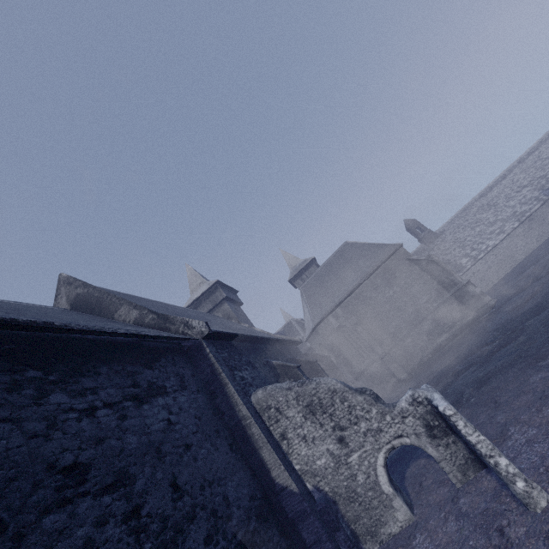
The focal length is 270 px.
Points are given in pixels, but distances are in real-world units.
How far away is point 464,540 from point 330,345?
18554 mm

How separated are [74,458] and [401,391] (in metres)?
19.8

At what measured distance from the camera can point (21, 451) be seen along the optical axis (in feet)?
11.9

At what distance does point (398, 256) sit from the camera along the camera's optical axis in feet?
73.8

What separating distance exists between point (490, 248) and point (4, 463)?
1519 inches

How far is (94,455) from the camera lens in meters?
4.32

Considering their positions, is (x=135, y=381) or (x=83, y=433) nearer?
(x=83, y=433)

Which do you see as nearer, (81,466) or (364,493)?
(81,466)

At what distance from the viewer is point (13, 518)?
313 centimetres

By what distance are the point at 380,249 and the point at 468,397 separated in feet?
51.1

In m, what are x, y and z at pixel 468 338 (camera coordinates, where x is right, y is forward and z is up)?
(12.40, 17.52, -4.08)

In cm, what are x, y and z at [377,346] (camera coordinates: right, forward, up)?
(791, 2119, -553)

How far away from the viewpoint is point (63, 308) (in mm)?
10898

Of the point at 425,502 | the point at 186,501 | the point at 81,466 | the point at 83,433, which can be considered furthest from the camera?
the point at 425,502

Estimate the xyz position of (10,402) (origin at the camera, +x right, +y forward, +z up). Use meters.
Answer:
(-3.79, 3.94, -1.84)

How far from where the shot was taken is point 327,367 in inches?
785

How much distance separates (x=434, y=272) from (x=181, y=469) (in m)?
21.3

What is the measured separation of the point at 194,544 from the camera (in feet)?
15.0

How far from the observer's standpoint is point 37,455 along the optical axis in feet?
12.3

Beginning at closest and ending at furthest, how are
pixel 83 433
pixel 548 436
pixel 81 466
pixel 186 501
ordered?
pixel 81 466
pixel 83 433
pixel 186 501
pixel 548 436

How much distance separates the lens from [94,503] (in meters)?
3.86

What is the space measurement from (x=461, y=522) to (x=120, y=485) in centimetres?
632

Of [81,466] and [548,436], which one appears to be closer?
[81,466]
